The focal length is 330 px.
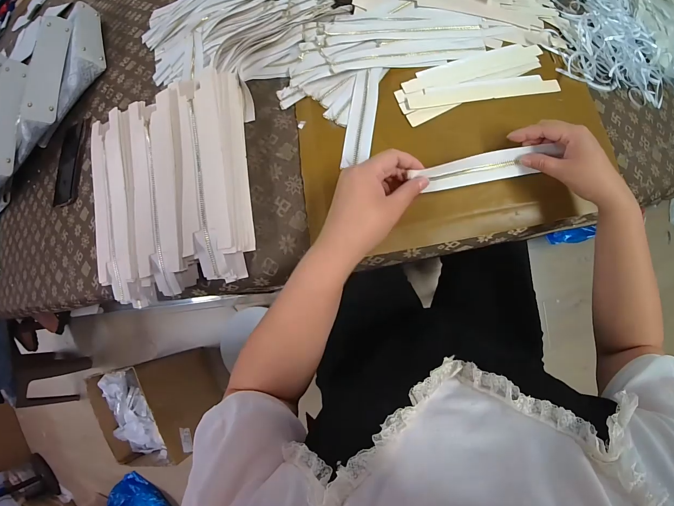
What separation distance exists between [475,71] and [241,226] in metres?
0.361

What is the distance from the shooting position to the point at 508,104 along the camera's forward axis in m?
0.359

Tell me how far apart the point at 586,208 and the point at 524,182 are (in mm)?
114

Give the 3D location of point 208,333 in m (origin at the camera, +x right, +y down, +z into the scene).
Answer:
(-0.504, 0.319, 1.209)

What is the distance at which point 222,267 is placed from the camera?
1.220 feet

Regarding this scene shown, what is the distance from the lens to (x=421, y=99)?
37.2 cm

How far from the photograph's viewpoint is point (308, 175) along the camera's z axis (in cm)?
38.7

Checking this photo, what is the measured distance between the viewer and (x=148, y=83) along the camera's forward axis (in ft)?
1.504

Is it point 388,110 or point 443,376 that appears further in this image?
point 388,110

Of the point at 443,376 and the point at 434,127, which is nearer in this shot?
the point at 443,376

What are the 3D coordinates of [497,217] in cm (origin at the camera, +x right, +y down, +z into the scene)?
(18.8, -4.0, 35.6)

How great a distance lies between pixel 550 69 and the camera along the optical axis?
351 millimetres

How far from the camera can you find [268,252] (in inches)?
15.43

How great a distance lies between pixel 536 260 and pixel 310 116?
0.907m

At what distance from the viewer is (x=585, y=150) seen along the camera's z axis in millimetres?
249

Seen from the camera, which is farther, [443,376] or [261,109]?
[261,109]

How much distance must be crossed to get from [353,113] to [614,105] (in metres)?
0.415

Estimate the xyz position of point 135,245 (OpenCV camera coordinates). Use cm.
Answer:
(-25.9, -0.5, 36.8)

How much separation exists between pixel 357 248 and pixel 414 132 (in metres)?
0.169

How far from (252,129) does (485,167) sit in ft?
0.982

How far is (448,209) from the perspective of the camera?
357 mm
